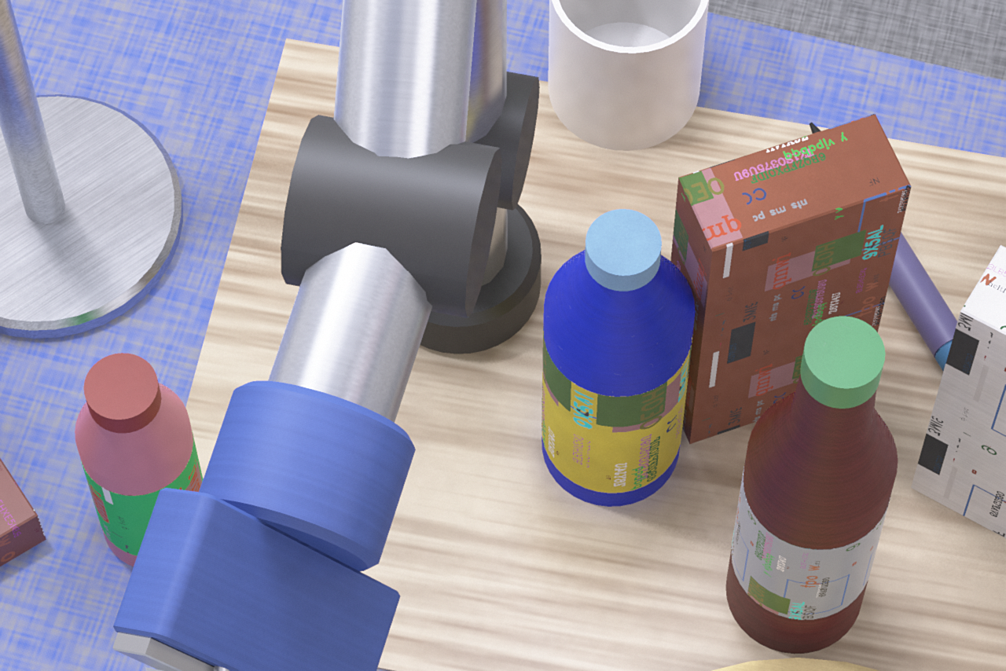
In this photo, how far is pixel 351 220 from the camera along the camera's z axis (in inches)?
38.27

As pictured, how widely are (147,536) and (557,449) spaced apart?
15.96 inches

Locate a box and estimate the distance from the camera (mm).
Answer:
[782,262], 1230 mm

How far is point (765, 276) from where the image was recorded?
48.66 inches

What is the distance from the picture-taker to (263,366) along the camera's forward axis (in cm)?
137.9

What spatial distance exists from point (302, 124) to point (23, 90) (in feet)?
0.577

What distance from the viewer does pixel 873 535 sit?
1.225 meters

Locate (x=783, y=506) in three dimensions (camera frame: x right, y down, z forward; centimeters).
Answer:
(11.0, 6.7, 119.1)

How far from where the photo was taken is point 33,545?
133.9cm

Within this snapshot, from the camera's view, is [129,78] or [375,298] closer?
[375,298]

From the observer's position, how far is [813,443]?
1161 millimetres

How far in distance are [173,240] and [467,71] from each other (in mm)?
431

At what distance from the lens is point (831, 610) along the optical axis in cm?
127.5

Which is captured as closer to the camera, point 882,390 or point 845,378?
point 845,378

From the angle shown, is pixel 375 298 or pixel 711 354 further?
pixel 711 354

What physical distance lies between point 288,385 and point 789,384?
43.1 centimetres

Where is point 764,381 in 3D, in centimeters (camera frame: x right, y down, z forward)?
(11.4, 2.0, 132.8)

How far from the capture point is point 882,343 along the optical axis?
1.124 m
